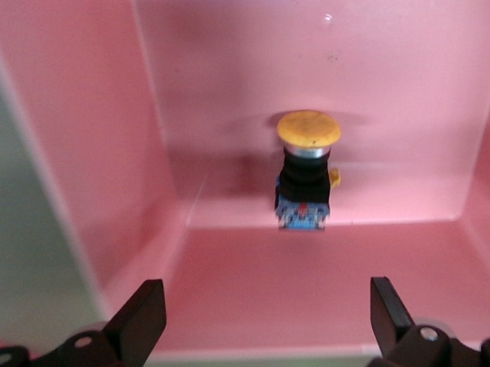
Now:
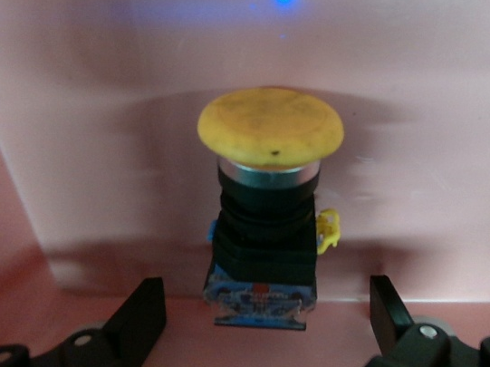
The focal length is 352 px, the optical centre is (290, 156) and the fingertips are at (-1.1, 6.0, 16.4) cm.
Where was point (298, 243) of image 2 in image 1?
[321, 182]
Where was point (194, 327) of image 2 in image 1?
[268, 233]
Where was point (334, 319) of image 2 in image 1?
[337, 231]
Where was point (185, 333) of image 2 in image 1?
[264, 236]
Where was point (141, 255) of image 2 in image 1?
[234, 199]
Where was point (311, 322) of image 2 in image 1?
[326, 229]
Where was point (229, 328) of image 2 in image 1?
[286, 233]
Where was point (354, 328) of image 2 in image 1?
[348, 235]
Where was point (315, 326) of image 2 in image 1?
[328, 234]
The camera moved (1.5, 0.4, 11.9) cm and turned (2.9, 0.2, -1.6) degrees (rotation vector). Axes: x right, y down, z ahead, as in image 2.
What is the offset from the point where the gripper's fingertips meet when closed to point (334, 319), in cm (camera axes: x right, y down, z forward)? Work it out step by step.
Same point in image 1: (337, 231)
Lens distortion: small
Without the rotation = (337, 231) rotated by (-2.9, -0.2, 1.6) degrees = (334, 251)
Parallax in y = 251 - 319 = -68 px
Pixels from centre = 251 - 156 = 95 px
Depth = (focal length * move down - pixels from centre * move ahead) / parallax = (352 * 0.4 - 95 * 11.9) / (-68) = (140.8 - 1130.5) / (-68) = -989.7 / (-68) = 14.6 cm
Right of the camera = (x - centre x) * depth / focal length = (334 - 290) * 14.6 / 352 = 1.8 cm
Down from the camera = (y - centre y) * depth / focal length = (319 - 156) * 14.6 / 352 = 6.8 cm
From the fingertips = (right, down, depth) - fingertips = (1.8, 6.8, 14.6) - (-1.1, 6.0, 16.4) = (2.9, 0.8, -1.8) cm
Would closing now pinch that exact spot? maybe
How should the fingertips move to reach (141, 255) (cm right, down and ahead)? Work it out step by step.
Same point in image 1: (234, 199)
Lens distortion: small
Without the rotation = (234, 199) rotated by (-2.9, -0.2, 1.6) degrees = (231, 216)
Parallax in x = 231 - 141 = 90 px
Pixels from centre = 231 - 290 = -59 px
Depth = (focal length * move right - pixels from centre * move ahead) / parallax = (352 * 1.5 - (-59) * 11.9) / 90 = (528 - (-702.1)) / 90 = 1230.1 / 90 = 13.7 cm
Right of the camera = (x - centre x) * depth / focal length = (141 - 290) * 13.7 / 352 = -5.8 cm
Down from the camera = (y - centre y) * depth / focal length = (255 - 156) * 13.7 / 352 = 3.9 cm
From the fingertips = (right, down, depth) - fingertips = (-5.8, 3.9, 13.7) - (-1.1, 6.0, 16.4) = (-4.7, -2.1, -2.7) cm
Would closing now pinch that exact spot? no
